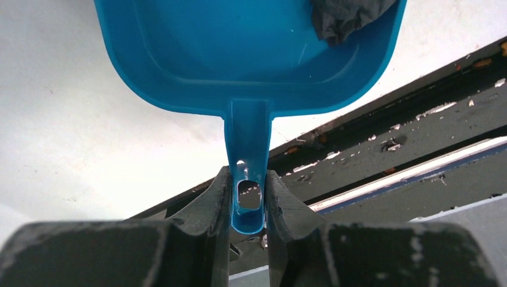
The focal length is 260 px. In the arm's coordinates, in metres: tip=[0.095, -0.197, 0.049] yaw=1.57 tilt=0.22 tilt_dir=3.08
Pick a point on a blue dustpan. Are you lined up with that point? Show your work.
Blue dustpan: pixel (228, 59)
Spot straight below the gripper: (252, 175)
Offset right in the image ≈ -0.011 m
Offset up in the image ≈ 0.060 m
Image right, in the arm's axes = (cos(yaw), sin(yaw)) = (cos(1.57), sin(1.57)) = (0.001, 1.000)
Image up, in the arm's axes = (-sin(yaw), cos(yaw)) = (-1.000, 0.001)
Move = offset right * image right + offset up * image up = -0.011 * (0.001, 1.000) + 0.060 * (-1.000, 0.001) = (-0.060, -0.011) m
Goal = tip + move = (0.095, -0.197) + (-0.060, -0.011) = (0.035, -0.208) m
Length of the move = sqrt((-0.060)^2 + (-0.011)^2) = 0.061 m
Lined up (within 0.02 m)? 0.061 >= 0.02, so no
